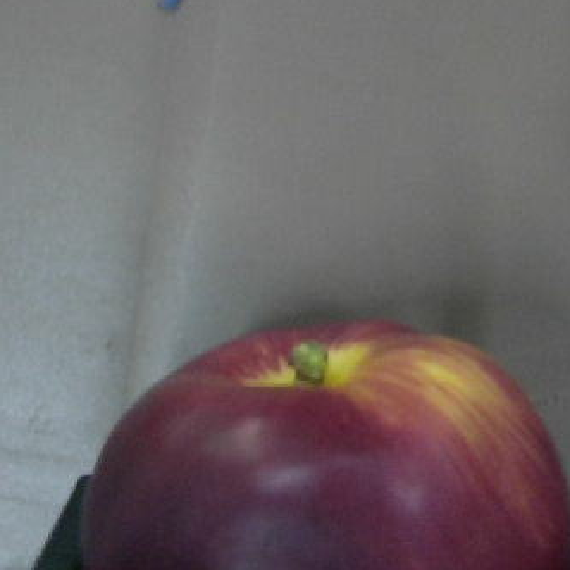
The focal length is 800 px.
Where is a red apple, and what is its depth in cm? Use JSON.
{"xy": [386, 489], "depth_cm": 10.8}
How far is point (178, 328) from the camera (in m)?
0.167
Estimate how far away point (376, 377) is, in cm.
12.6
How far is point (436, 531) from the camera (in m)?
0.107
